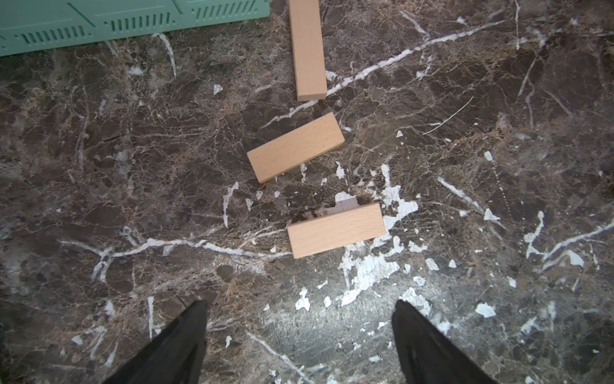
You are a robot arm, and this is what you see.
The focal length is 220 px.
The plank near (316, 138) sits 14.7 centimeters from the gripper's fingertips.
